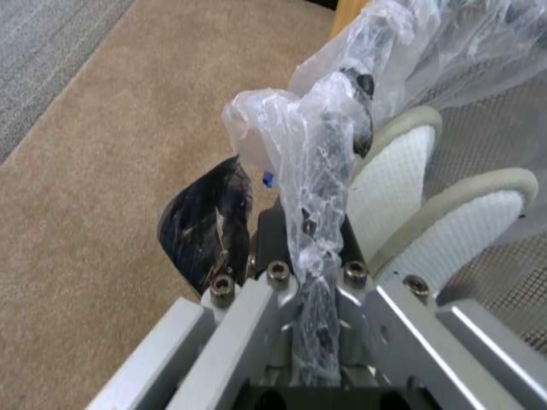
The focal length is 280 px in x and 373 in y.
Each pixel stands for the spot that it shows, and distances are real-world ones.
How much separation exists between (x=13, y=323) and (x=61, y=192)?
160 mm

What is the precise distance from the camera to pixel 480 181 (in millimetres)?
138

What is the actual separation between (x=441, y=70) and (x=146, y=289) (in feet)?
1.285

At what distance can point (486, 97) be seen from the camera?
0.147 metres

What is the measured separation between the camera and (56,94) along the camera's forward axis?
534 mm

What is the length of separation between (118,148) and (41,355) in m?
0.270

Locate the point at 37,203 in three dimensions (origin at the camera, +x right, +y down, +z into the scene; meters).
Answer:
(-0.361, -0.004, 0.420)

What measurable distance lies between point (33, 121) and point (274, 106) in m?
0.581

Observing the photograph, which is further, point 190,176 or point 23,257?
point 190,176

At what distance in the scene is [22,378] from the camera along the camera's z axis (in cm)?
31.7

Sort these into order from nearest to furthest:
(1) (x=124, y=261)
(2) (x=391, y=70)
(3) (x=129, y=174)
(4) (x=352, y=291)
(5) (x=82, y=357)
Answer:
1. (4) (x=352, y=291)
2. (2) (x=391, y=70)
3. (5) (x=82, y=357)
4. (1) (x=124, y=261)
5. (3) (x=129, y=174)

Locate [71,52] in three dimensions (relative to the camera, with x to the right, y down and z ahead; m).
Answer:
(-0.441, -0.252, 0.600)

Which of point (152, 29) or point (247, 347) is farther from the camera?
point (152, 29)

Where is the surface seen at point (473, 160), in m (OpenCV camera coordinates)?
(0.123, -0.021, 0.169)

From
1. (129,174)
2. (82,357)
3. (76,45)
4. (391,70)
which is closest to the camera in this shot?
(391,70)

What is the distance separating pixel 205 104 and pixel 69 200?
0.925ft

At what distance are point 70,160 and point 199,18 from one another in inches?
17.97

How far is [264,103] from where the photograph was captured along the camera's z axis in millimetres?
114

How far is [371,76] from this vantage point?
0.345 feet

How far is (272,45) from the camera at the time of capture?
74.8 cm

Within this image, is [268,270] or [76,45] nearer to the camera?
[268,270]

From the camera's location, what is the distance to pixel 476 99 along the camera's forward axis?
14.8 cm

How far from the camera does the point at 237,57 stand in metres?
0.690
